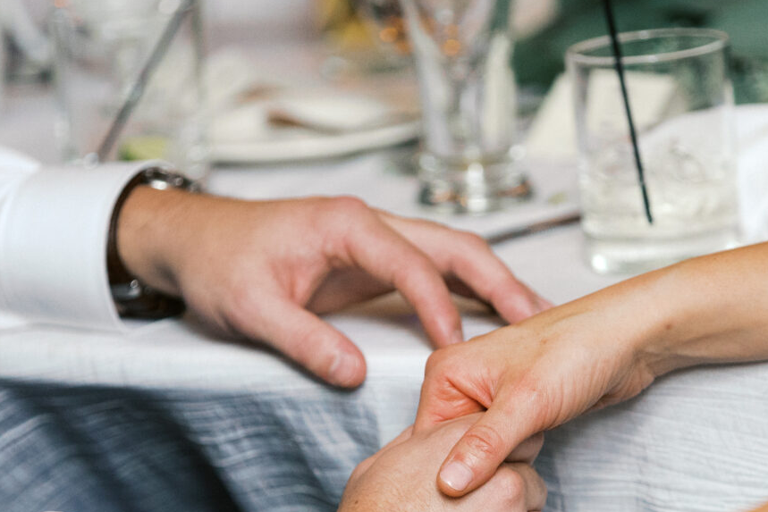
From the viewpoint of this photo, the plate is one hundred thirty-two centimetres away.
